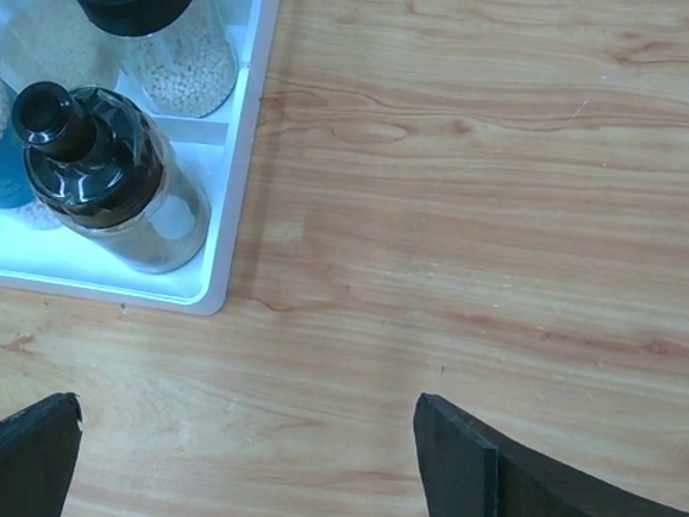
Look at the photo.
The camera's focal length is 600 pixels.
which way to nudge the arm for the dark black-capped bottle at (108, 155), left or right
Easy: left.

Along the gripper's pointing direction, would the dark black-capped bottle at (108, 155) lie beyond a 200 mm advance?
no

